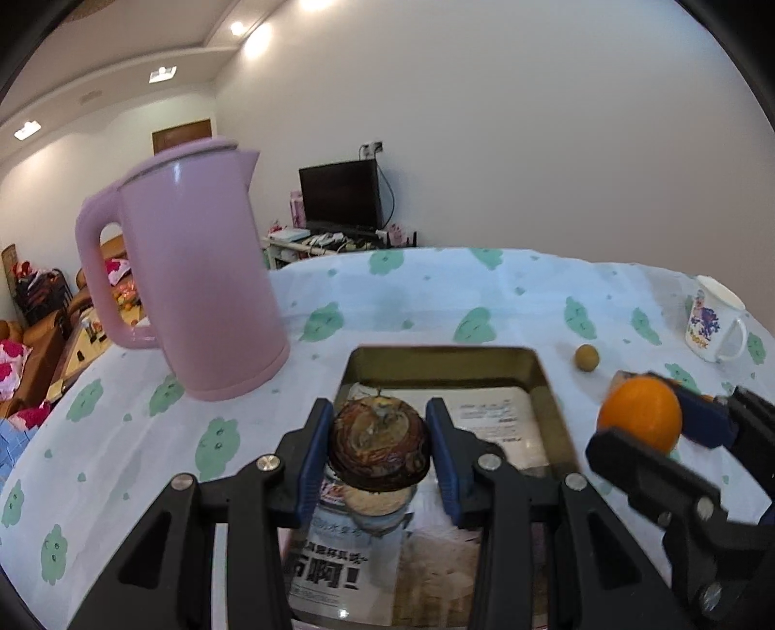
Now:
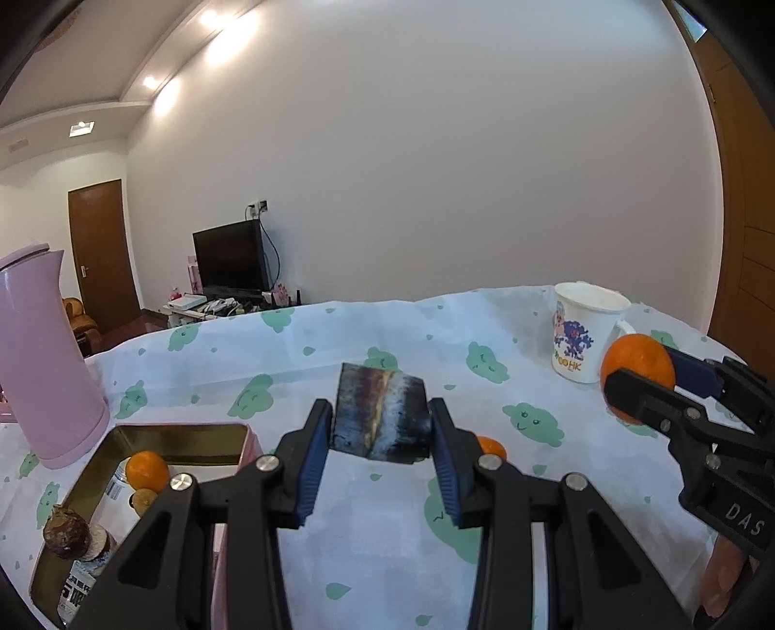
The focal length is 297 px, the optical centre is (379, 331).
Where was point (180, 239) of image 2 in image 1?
[281, 174]
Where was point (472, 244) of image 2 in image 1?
[591, 213]
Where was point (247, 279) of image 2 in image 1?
[358, 216]
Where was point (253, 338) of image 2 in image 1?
[466, 272]
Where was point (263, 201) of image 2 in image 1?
[378, 143]
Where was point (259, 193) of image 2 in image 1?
[372, 134]
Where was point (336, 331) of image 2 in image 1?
[541, 277]
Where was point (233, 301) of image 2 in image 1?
[342, 236]
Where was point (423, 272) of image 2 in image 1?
[542, 231]
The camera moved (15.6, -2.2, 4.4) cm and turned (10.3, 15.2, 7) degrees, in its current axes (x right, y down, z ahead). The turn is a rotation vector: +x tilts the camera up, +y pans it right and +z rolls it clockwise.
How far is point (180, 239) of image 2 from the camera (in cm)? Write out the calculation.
Match in image 1: (281, 174)
Lens distortion: too large to triangulate
Depth by eye ~ 212.5 cm
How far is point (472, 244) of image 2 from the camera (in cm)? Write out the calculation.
Match in image 1: (591, 213)
Lens distortion: too large to triangulate
Depth by eye ~ 117.7 cm
